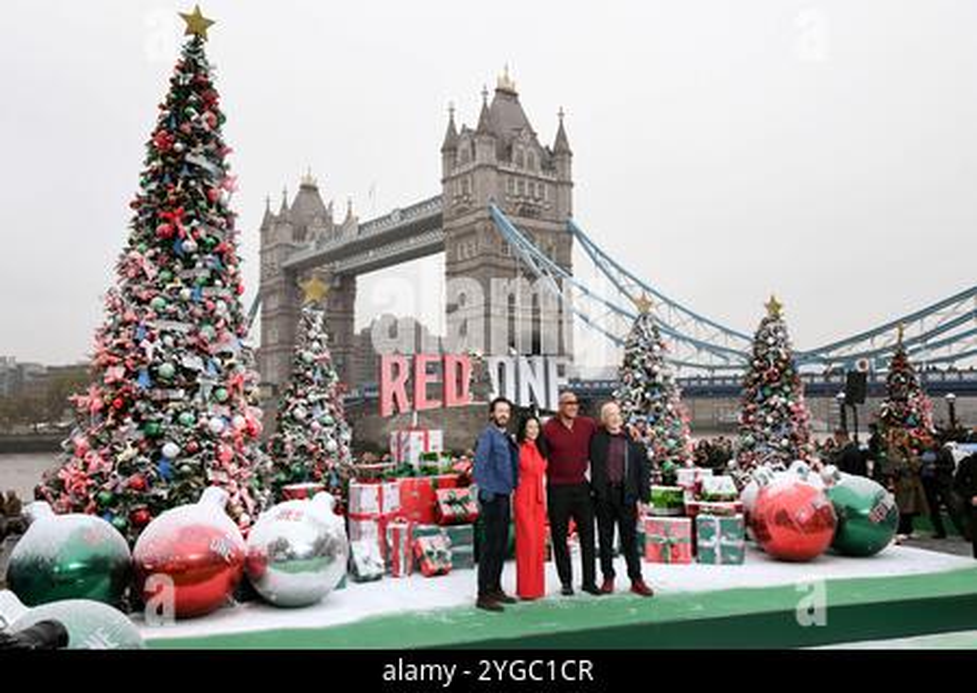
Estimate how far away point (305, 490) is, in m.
5.756
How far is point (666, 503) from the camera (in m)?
6.512
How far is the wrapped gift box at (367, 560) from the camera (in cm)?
563.3
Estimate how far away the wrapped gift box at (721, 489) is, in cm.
645.7
